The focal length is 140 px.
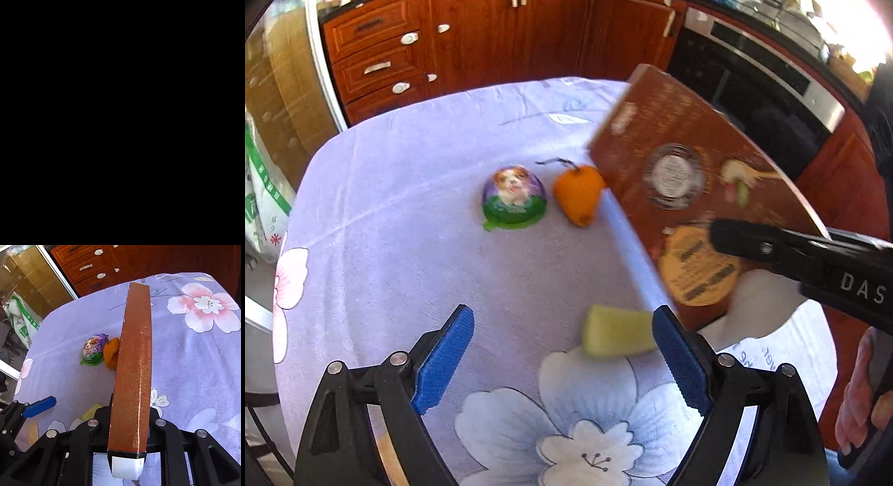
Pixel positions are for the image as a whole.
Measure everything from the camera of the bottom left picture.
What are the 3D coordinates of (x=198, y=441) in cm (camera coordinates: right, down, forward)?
(4.5, 4.4, 6.0)

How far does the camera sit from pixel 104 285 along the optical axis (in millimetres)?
1080

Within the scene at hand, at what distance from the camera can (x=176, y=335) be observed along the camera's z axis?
0.206 metres

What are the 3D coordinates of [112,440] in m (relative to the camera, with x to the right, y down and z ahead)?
(-0.005, 0.040, 0.065)

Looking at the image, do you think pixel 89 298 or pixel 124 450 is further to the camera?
pixel 89 298

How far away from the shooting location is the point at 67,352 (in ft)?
0.924

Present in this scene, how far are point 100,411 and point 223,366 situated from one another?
0.174 m

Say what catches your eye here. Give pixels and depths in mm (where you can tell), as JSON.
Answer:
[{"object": "orange pepper", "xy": [112, 354], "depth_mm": 194}, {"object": "glass door", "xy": [7, 276]}, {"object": "lilac flowered cloth", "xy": [205, 365], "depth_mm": 166}, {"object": "flat brown cardboard box", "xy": [135, 362], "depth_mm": 90}]

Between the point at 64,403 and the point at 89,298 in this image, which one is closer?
the point at 64,403

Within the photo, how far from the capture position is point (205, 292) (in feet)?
0.749

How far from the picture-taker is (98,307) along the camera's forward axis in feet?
1.060

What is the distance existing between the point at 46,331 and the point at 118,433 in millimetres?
412

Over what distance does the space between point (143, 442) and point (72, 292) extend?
1.343 metres

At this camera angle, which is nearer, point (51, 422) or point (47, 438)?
point (47, 438)

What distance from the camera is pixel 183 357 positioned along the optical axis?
0.184 metres

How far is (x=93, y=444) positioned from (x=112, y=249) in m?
1.189

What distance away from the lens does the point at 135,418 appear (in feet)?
0.230

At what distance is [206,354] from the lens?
6.77 inches
